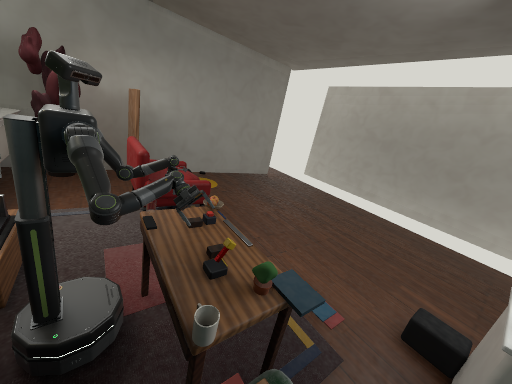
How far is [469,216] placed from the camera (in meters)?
4.683

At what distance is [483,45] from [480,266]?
137.62 inches

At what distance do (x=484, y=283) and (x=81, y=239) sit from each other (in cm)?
540.4

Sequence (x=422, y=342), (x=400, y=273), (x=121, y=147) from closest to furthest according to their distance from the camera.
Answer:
(x=422, y=342), (x=400, y=273), (x=121, y=147)

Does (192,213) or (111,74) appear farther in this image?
(111,74)

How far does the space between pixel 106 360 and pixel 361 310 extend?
2154 millimetres

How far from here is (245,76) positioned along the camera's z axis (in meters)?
5.337

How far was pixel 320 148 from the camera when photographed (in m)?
7.690

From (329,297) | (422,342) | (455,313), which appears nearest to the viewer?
(422,342)

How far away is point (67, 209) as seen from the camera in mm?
2697

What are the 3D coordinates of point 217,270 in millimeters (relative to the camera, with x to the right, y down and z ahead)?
(-192, 391, 1047)

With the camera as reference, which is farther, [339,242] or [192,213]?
[339,242]

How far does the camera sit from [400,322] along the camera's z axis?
2.076m

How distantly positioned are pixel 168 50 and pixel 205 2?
1.256 metres

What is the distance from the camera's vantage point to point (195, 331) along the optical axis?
72.8 centimetres

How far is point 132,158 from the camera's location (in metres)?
2.729

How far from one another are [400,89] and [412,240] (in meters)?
4.083

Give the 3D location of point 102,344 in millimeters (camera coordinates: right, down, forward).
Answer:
(-943, 937, 1290)

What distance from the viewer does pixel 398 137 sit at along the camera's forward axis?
5.719 metres

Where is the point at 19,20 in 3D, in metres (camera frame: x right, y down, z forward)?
(-3.440, -2.495, 3.057)

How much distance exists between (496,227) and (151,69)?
7757 millimetres

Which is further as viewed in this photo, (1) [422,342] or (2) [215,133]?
(2) [215,133]

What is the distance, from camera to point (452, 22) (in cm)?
259.6
